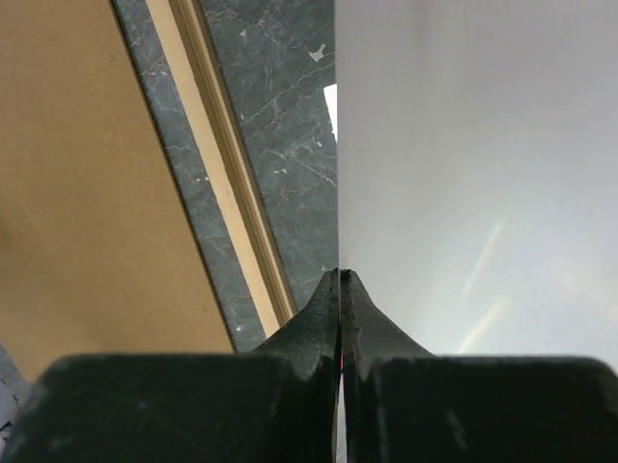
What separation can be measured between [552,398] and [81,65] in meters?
0.34

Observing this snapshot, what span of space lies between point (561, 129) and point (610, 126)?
0.91 inches

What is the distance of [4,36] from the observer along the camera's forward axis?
12.12 inches

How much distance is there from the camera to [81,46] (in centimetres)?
28.9

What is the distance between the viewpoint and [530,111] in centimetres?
21.0

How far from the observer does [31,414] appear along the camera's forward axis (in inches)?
1.30

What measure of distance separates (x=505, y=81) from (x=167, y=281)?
0.962 ft

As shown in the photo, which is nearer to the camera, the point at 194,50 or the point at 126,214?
the point at 194,50

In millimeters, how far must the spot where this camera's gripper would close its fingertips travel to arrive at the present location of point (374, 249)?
131

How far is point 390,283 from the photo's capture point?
28.1 centimetres

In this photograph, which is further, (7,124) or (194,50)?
(7,124)

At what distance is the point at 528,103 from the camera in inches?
8.21

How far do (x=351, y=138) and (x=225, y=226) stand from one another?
120mm

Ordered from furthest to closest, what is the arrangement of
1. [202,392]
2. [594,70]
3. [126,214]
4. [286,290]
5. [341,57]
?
[126,214]
[286,290]
[341,57]
[594,70]
[202,392]

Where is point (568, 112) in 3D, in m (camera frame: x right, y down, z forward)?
(0.134, -0.062, 0.204)

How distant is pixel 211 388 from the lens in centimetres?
3.3

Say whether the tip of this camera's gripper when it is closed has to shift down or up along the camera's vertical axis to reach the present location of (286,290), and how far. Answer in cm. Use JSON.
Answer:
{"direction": "down", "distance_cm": 2.7}

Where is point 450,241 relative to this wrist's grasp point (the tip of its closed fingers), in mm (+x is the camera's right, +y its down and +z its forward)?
(77, -11, 106)

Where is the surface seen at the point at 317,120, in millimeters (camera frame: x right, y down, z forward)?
(6, -68, 254)

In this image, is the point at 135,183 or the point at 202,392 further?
the point at 135,183

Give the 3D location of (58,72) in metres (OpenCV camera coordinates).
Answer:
(-0.174, -0.111, 0.306)

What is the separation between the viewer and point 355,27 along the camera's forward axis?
0.22 metres

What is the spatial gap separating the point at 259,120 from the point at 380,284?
0.13 meters

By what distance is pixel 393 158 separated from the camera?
246mm

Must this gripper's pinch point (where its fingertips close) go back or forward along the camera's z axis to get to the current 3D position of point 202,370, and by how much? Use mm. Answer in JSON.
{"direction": "back", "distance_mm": 115}

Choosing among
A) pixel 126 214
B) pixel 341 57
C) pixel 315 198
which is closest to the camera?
pixel 341 57

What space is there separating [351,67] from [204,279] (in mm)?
203
